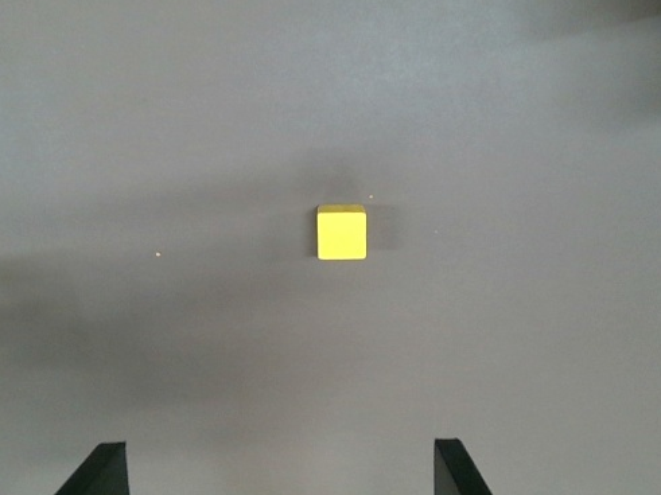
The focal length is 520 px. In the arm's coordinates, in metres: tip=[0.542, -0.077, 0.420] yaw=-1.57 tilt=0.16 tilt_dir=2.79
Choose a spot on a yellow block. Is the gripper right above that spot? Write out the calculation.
Yellow block: pixel (341, 223)
Where the gripper would land: (321, 221)
Offset right in the picture: about 0.020 m
Offset up in the picture: about -0.003 m
Picture right, in the arm's axes = (cos(yaw), sin(yaw)) = (cos(-1.57), sin(-1.57)) = (0.001, -1.000)
Picture up, in the arm's axes = (-sin(yaw), cos(yaw)) = (1.000, 0.001)
Move = offset right * picture right + offset up * picture up = 0.020 * (0.001, -1.000) + (-0.003) * (1.000, 0.001) = (-0.003, -0.020) m
Target = tip + move = (0.542, -0.077) + (-0.003, -0.020) = (0.539, -0.097) m
Distance to move = sqrt((-0.003)^2 + (-0.020)^2) = 0.02022 m
Lined up (within 0.02 m)? 0.02022 >= 0.02, so no
